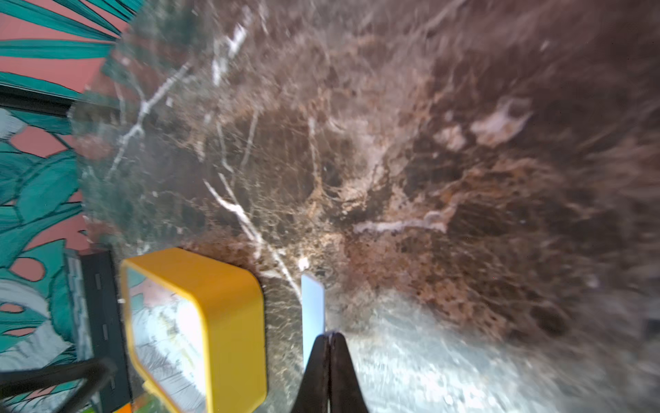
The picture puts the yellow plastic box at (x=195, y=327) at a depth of 16.4 centimeters.
